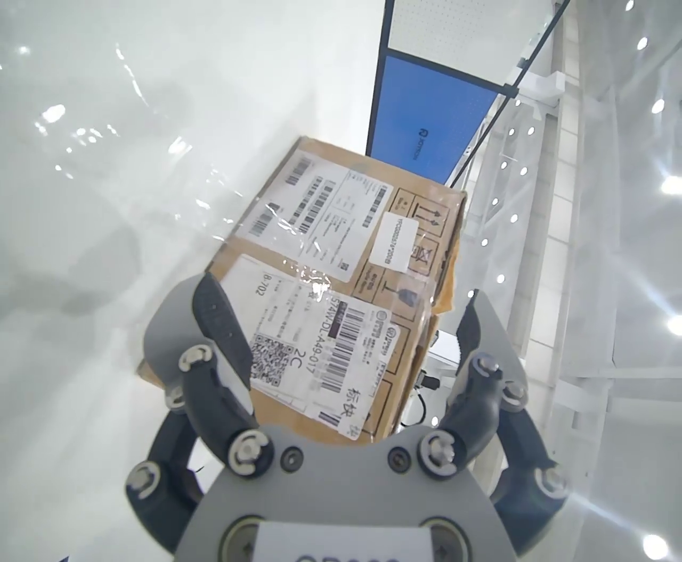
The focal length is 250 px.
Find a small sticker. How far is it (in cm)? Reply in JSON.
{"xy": [392, 240], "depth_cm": 20.4}
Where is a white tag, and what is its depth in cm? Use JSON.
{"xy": [342, 546], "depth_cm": 4.5}
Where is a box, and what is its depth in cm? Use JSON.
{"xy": [412, 347], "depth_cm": 17.4}
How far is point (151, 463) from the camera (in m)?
0.065
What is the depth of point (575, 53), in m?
5.260
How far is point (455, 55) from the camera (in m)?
1.739
